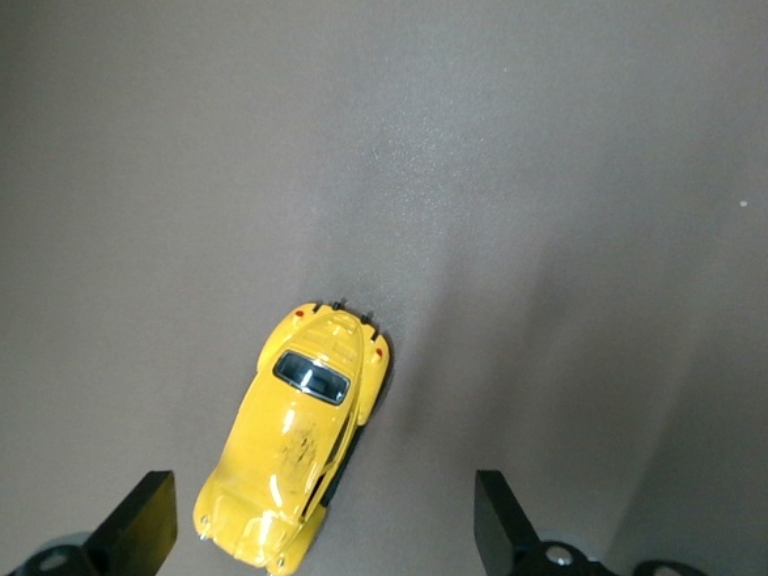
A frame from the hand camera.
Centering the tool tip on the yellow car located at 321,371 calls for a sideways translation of 0.3 cm to the left.
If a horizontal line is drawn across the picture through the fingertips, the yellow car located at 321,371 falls above it.
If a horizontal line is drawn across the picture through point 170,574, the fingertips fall above it.
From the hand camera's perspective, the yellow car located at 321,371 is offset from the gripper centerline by 3.2 cm up.
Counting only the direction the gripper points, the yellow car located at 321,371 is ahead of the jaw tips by 1.7 cm.
